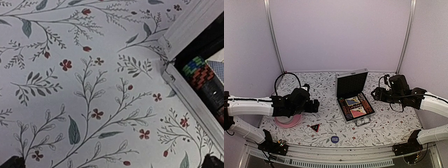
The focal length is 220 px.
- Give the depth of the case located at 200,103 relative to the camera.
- 25 cm.
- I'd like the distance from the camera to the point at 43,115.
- 25 cm.
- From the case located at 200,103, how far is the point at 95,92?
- 13 cm.
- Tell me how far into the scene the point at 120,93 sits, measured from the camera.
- 28 cm.
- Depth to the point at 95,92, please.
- 27 cm.
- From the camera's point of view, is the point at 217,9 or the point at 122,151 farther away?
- The point at 122,151.
